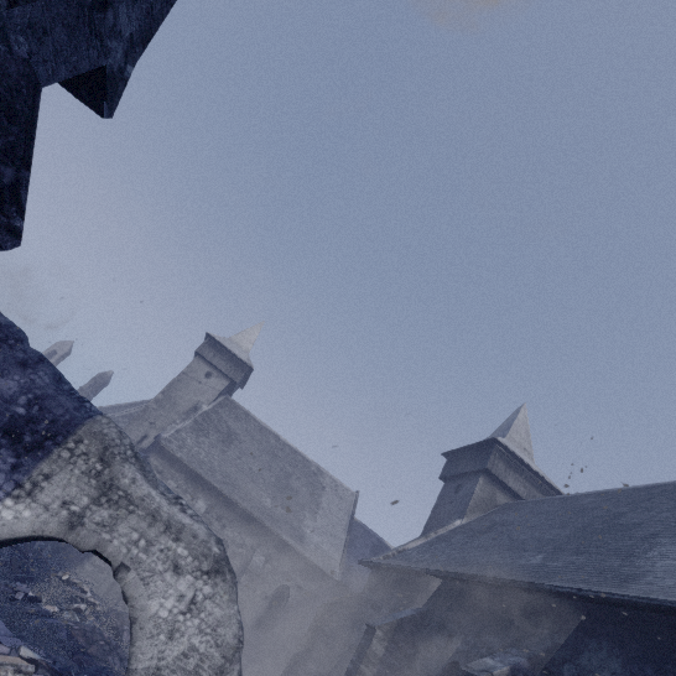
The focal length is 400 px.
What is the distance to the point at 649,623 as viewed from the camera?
22.3 feet

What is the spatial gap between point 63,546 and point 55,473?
18586 mm

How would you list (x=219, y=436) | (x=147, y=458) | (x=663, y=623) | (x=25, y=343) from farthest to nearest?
1. (x=219, y=436)
2. (x=147, y=458)
3. (x=663, y=623)
4. (x=25, y=343)

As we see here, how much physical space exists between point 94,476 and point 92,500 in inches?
13.1

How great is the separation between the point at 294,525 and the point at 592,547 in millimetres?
17539

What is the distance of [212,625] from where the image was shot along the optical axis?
16.2 ft

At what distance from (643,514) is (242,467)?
2019 cm

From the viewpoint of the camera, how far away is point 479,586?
10547 mm

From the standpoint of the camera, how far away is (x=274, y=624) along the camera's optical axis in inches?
819

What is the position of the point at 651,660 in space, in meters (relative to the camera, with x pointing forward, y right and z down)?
(6.40, 4.99, 5.17)

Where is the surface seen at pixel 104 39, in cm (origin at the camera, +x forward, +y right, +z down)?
(466, -276, -351)

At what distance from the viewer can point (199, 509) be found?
2115 cm

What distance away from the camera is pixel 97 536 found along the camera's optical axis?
506cm

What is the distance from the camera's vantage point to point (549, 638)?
316 inches

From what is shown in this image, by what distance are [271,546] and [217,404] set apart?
1043cm

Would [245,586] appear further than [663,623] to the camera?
Yes

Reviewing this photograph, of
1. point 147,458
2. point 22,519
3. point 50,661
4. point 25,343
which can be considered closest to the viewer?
point 22,519

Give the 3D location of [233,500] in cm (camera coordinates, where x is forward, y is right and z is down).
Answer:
(2206, -603, 934)

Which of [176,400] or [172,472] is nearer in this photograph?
[172,472]

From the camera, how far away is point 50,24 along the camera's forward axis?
405 cm

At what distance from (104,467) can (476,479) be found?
17796 mm

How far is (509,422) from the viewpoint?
906 inches

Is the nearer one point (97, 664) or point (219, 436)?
point (97, 664)
